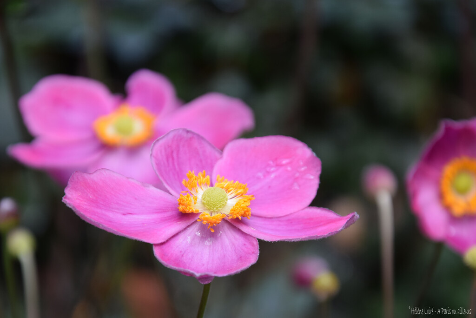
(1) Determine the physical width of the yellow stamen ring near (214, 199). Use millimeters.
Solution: 16
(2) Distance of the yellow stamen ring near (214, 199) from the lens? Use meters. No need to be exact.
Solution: 0.15
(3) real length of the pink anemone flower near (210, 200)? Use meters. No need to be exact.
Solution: 0.06
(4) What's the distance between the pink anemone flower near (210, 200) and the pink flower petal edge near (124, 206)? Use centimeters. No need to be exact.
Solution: 2
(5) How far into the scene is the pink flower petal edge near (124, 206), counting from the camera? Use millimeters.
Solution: 142
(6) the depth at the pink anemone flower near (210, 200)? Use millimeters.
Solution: 146
